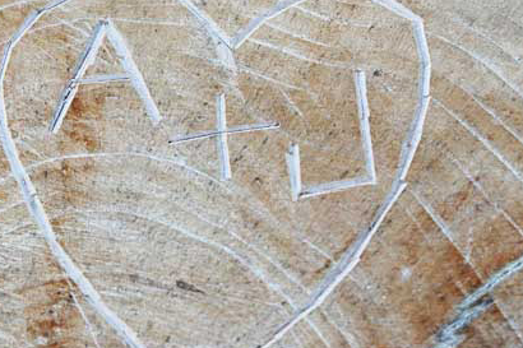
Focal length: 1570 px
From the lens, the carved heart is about twenty-two inches away.
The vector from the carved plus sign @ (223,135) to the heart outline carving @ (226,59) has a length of one inch.
